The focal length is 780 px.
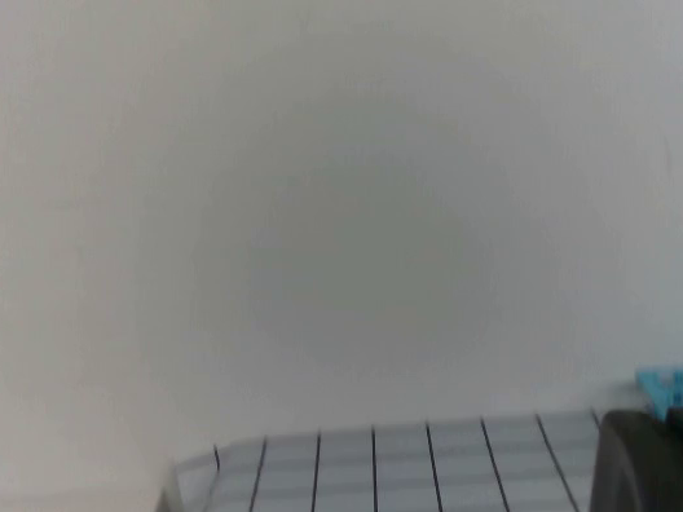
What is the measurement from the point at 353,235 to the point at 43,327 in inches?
11.29

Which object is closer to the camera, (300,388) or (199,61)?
(199,61)

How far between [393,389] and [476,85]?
0.284 meters

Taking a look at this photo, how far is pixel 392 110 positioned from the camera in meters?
0.616

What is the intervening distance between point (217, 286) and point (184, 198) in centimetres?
8.3

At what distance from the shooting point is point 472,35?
59.4 centimetres

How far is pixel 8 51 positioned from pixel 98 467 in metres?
0.391

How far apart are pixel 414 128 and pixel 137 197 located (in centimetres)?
23.3

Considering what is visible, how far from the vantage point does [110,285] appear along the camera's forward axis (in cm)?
68.2

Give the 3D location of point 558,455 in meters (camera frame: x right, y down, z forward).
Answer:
(0.189, 0.175, 0.684)

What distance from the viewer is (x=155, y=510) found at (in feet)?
2.461

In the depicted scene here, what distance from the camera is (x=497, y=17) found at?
58.8 cm

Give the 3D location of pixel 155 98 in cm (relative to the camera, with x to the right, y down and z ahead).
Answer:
(-14.5, -12.3, 62.2)

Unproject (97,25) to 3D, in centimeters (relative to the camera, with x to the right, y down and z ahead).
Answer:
(-18.3, -17.4, 60.4)

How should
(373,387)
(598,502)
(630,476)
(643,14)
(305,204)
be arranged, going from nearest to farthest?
1. (630,476)
2. (598,502)
3. (643,14)
4. (305,204)
5. (373,387)

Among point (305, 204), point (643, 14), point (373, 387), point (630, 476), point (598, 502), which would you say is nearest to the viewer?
point (630, 476)

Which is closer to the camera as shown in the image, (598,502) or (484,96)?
(598,502)

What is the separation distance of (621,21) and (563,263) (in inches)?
7.64

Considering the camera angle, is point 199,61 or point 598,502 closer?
point 598,502

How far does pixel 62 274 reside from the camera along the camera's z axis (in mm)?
680

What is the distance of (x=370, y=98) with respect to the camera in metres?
0.614

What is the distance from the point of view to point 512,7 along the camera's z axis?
1.921ft

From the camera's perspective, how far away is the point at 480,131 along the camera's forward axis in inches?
24.33
